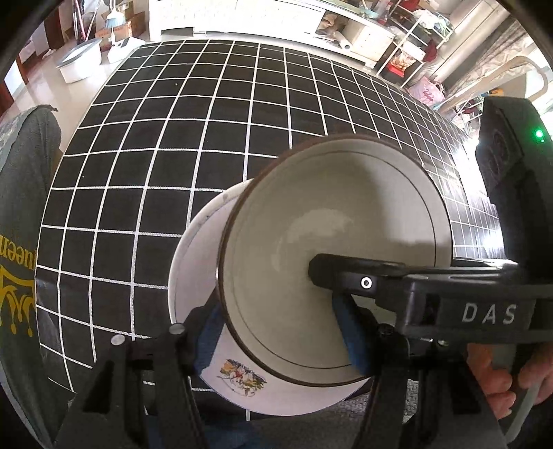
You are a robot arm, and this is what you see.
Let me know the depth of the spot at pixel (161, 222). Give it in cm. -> 14.8 cm
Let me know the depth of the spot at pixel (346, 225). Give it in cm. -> 11.3 cm
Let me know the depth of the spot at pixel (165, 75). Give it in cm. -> 19.2 cm
